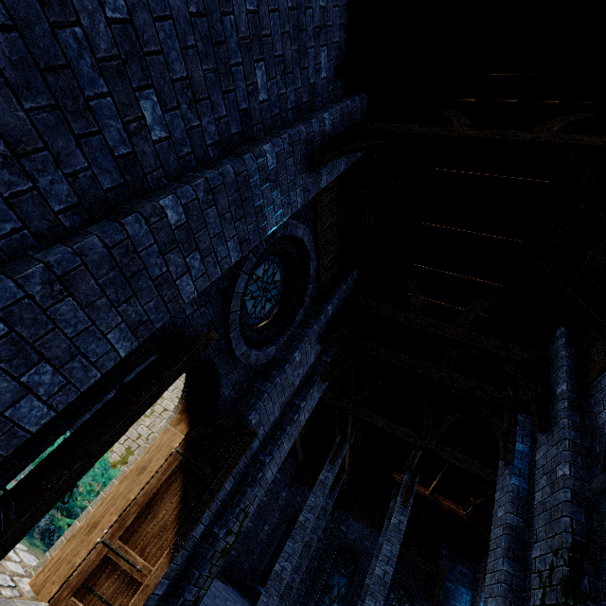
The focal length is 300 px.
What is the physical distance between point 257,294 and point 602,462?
5089mm

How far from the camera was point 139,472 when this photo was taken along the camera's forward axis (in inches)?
163

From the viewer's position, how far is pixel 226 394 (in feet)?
16.4

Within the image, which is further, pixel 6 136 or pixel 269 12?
pixel 269 12

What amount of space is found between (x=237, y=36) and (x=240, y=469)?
6.08 meters

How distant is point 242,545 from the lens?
17188mm

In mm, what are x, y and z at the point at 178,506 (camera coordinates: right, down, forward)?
(-1637, 2669, 3982)

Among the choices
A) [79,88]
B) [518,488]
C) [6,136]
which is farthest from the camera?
[518,488]

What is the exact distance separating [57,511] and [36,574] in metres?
1.73

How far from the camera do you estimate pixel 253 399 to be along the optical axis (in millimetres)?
5426

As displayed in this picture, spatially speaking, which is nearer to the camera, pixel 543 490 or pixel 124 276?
pixel 124 276

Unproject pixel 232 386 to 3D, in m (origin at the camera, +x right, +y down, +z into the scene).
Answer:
(-1.18, 1.40, 5.07)

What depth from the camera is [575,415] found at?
4.81 metres

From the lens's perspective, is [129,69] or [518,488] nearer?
[129,69]

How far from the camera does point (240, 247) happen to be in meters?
3.57

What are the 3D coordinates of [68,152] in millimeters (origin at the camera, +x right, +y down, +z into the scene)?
(-1625, -1041, 2102)

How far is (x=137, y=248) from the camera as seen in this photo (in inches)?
96.3

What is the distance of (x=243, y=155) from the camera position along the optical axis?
10.6ft

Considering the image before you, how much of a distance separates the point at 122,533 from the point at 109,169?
4092 millimetres

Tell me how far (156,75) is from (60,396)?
2622mm

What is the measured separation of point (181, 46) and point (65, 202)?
1.63 metres

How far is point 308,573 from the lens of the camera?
16.1 metres

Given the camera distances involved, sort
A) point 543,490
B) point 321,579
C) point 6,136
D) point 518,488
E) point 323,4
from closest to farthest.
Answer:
point 6,136
point 323,4
point 543,490
point 518,488
point 321,579
